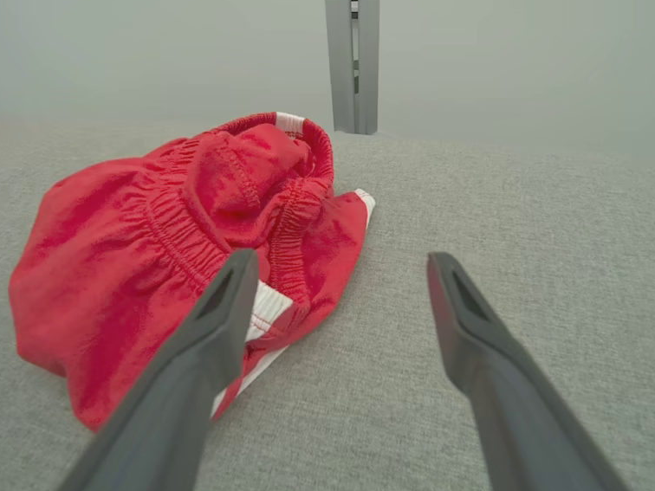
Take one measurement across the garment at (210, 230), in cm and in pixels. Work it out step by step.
Physical size ≈ 18.2 cm
Edges: (57, 372), (321, 130)
Size in the image = sqrt((321 - 57)^2 + (372 - 130)^2) = 358 px
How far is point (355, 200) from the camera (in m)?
0.270
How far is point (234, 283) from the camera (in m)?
0.093
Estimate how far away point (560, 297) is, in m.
0.220
